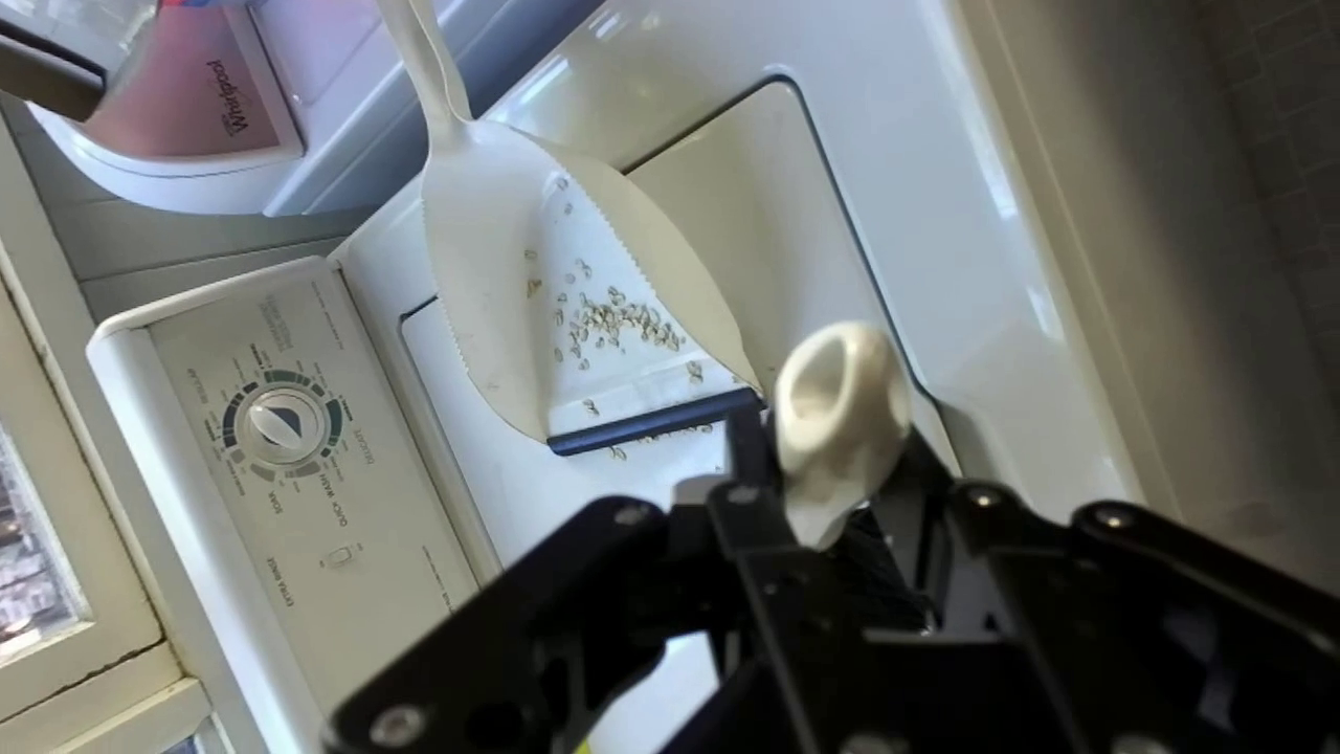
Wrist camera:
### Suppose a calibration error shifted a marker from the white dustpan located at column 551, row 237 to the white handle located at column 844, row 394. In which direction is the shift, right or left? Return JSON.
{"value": "right"}

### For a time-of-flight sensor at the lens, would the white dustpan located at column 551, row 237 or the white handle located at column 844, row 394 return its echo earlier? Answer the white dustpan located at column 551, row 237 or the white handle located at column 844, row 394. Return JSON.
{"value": "the white handle"}

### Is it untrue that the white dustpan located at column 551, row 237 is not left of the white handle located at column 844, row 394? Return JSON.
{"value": "yes"}

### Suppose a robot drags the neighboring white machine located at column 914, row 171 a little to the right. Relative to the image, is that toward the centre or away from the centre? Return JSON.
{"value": "away from the centre"}

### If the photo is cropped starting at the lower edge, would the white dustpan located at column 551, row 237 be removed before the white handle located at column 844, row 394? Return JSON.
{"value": "no"}

